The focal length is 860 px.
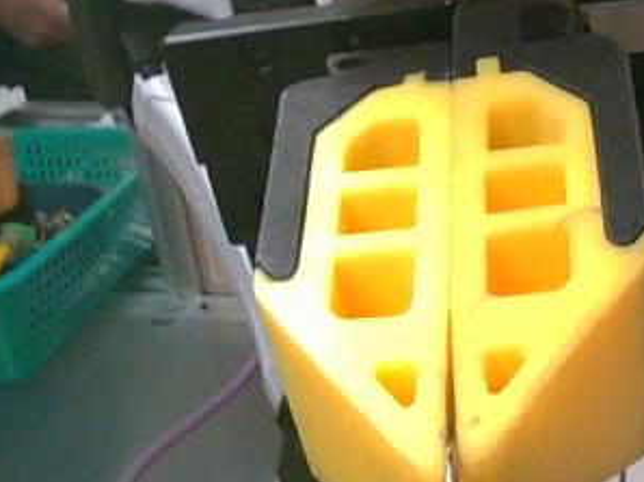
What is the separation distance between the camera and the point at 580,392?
0.10 m

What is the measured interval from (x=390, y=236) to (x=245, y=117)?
0.187 feet

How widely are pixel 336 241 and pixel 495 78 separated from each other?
0.114 feet

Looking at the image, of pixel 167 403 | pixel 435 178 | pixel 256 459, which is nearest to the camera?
pixel 435 178

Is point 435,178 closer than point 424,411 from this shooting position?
No

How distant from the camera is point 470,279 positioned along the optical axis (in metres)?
0.10

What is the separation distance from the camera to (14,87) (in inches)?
56.93

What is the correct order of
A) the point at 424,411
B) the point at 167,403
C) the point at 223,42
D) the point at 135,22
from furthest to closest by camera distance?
the point at 167,403, the point at 135,22, the point at 223,42, the point at 424,411

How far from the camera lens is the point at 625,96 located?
4.50 inches

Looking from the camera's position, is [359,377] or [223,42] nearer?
[359,377]

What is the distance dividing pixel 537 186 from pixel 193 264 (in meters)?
0.71

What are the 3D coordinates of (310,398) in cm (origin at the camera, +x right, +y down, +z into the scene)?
(-0.1, 2.0, 10.8)

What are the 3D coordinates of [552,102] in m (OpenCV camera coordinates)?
(0.032, -0.019, 0.117)

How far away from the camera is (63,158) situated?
949 mm

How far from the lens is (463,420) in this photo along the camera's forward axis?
3.57 inches

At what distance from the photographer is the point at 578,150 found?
11.0 cm

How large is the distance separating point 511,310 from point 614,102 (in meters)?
0.04

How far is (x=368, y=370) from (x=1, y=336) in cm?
62.9

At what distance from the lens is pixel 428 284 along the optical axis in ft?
0.34

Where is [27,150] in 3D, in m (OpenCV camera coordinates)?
(-0.301, -0.093, 0.953)

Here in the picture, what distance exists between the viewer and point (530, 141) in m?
0.12

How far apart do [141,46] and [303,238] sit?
15.39 inches

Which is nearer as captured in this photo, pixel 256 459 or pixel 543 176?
pixel 543 176
